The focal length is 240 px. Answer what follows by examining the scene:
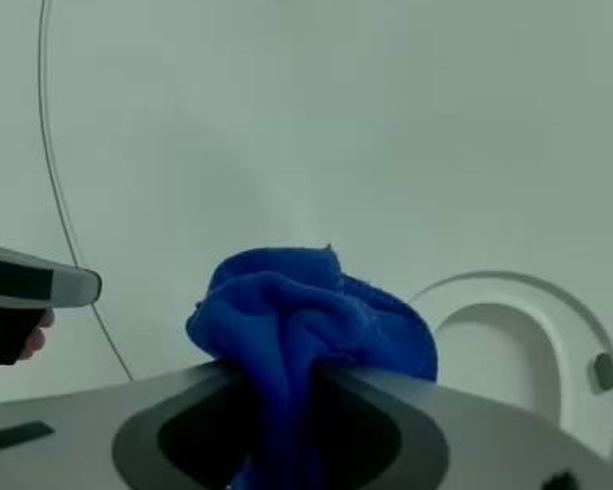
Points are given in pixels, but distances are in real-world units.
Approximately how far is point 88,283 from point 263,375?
0.149 meters

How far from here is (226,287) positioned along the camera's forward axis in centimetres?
10.3

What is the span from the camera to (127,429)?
0.139 feet

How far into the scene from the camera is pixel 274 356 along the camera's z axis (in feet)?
0.304

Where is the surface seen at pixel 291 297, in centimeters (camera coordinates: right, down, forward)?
(-0.6, 2.3, 10.3)

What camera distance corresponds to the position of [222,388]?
72 millimetres

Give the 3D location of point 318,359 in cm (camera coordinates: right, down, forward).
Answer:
(0.6, 4.7, 9.7)

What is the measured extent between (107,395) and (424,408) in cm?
9.2

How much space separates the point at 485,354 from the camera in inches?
10.64

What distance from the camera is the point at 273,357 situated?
0.301 ft

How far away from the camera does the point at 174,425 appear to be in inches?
2.04

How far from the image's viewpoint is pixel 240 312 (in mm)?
98

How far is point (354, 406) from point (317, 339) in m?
0.031

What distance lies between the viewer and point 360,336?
10.1 cm

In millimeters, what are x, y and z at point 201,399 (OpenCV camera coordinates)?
(-30, 47, 63)

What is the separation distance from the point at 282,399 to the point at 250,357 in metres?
0.022
